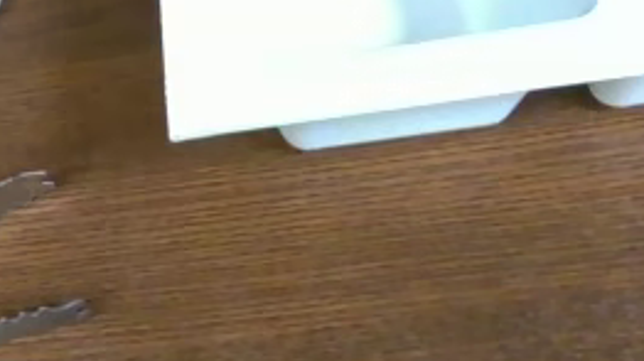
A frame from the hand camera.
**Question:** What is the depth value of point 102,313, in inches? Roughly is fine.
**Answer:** 8in.

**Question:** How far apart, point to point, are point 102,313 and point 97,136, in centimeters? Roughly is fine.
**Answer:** 5cm.

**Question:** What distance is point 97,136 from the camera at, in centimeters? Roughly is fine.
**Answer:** 22cm.

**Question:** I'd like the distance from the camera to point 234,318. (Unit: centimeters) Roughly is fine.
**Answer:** 19cm.

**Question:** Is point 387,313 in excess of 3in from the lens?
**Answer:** Yes.

